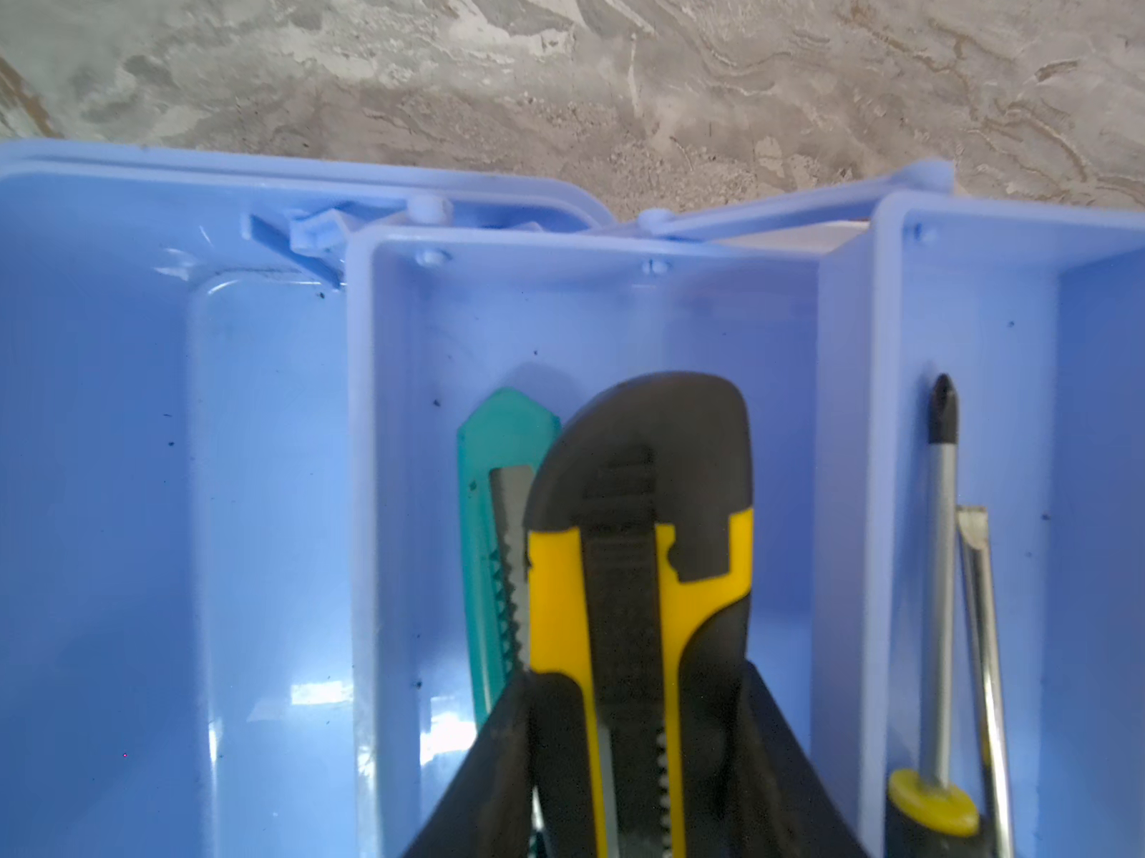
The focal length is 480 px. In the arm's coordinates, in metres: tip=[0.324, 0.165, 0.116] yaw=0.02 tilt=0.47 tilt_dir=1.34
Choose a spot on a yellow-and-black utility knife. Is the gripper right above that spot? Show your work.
Yellow-and-black utility knife: pixel (633, 556)
Spot straight below the gripper: (611, 694)
Gap right in the picture ≈ 0.001 m
Gap up in the picture ≈ 0.031 m
Picture right, in the arm's axes = (cos(yaw), sin(yaw)) = (cos(0.02), sin(0.02)) = (1.000, 0.020)
Picture up, in the arm's axes = (-sin(yaw), cos(yaw)) = (-0.020, 1.000)
Move = gap right × picture right + gap up × picture up = 0.001 × (1.000, 0.020) + 0.031 × (-0.020, 1.000) = (0.000, 0.031) m
New position = tip + move = (0.324, 0.165) + (0.000, 0.031) = (0.324, 0.196) m
Length of the move = √(0.000² + 0.031²) = 0.031 m
Lined up (within 0.02 m)? 0.031 ≥ 0.02, so no
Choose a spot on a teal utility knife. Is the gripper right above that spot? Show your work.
Teal utility knife: pixel (486, 520)
Spot straight below the gripper: (611, 694)
Gap right in the picture ≈ -0.025 m
Gap up in the picture ≈ 0.031 m
Picture right, in the arm's axes = (cos(yaw), sin(yaw)) = (cos(0.02), sin(0.02)) = (1.000, 0.020)
Picture up, in the arm's axes = (-sin(yaw), cos(yaw)) = (-0.020, 1.000)
Move = gap right × picture right + gap up × picture up = -0.025 × (1.000, 0.020) + 0.031 × (-0.020, 1.000) = (-0.026, 0.030) m
New position = tip + move = (0.324, 0.165) + (-0.026, 0.030) = (0.298, 0.195) m
Length of the move = √((-0.026)² + 0.030²) = 0.040 m
Lined up (within 0.02 m)? 0.040 ≥ 0.02, so no
